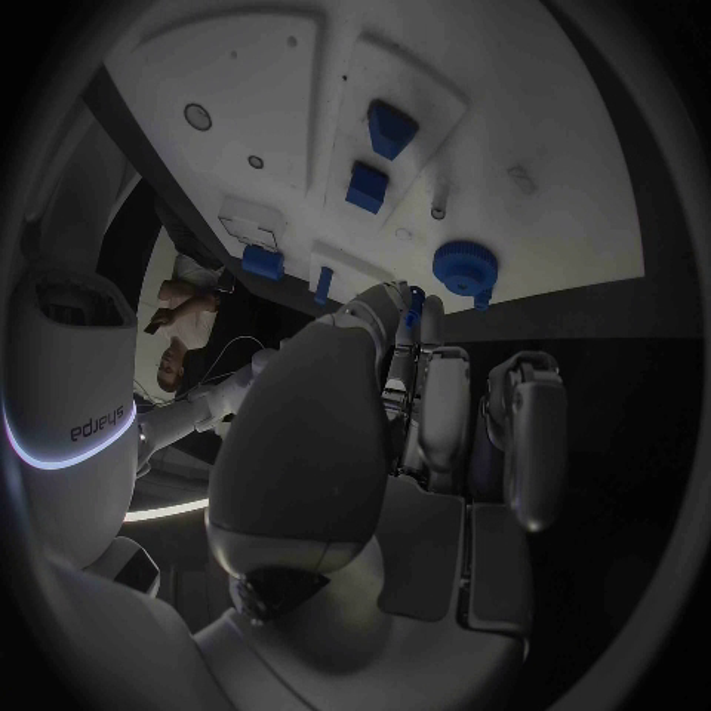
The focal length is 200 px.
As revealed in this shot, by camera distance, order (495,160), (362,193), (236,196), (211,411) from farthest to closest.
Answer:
1. (211,411)
2. (236,196)
3. (362,193)
4. (495,160)

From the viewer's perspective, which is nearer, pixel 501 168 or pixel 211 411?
pixel 501 168

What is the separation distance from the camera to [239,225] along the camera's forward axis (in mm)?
173

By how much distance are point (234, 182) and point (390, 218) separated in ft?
0.437

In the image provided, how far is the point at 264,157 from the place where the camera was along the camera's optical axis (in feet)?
0.321

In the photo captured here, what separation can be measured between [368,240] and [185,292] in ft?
4.743

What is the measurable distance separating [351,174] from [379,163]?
0.021m

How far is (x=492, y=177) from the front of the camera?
72mm

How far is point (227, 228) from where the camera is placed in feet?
0.582

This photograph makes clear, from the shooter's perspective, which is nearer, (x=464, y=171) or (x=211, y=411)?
(x=464, y=171)

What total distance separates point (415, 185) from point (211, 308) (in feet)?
4.482

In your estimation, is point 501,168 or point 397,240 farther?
point 397,240

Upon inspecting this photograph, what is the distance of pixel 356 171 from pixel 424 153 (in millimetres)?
39

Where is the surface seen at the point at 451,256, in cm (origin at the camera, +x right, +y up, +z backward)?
(7.1, 6.1, -13.5)

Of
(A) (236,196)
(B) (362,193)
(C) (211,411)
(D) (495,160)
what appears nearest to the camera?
(D) (495,160)

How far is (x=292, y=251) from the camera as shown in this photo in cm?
24.3

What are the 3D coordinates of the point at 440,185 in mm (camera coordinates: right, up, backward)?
(47, 78, -93)

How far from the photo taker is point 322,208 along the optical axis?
0.149m

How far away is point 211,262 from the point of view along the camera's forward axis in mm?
1065

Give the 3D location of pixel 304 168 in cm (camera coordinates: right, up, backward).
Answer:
(-3.4, 9.8, -10.5)

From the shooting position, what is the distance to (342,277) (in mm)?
234

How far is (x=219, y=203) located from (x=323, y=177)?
143 mm

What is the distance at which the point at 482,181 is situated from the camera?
7.7 cm
